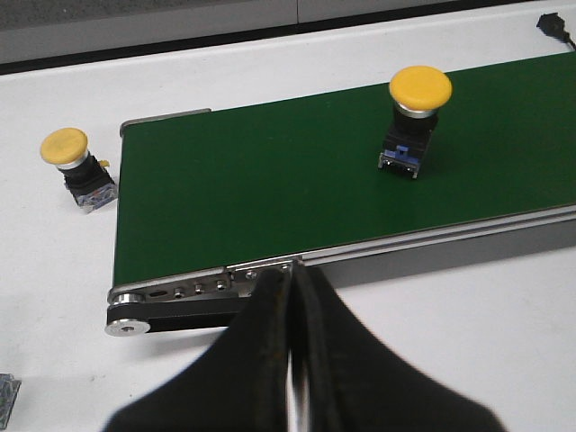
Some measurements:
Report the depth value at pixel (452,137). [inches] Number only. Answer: 14.0
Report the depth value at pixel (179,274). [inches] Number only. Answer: 11.8
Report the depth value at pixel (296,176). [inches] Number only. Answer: 13.5
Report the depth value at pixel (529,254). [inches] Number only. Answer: 14.5
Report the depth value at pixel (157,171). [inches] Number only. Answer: 13.9
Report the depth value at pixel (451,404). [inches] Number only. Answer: 2.2
